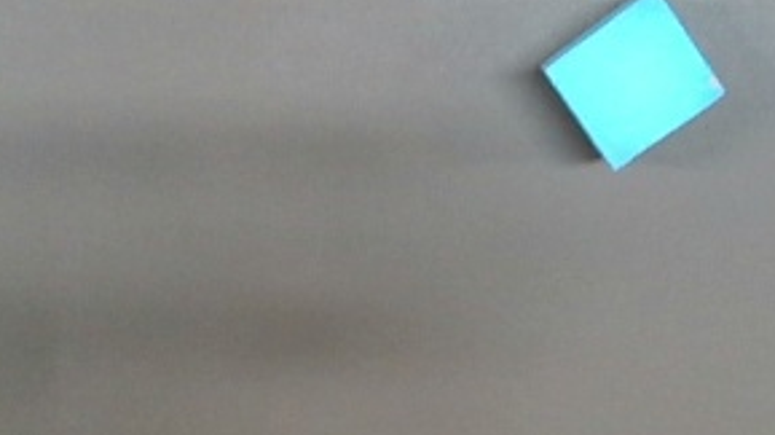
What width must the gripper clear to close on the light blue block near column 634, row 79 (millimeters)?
61 millimeters
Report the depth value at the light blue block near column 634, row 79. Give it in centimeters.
47.5 centimeters
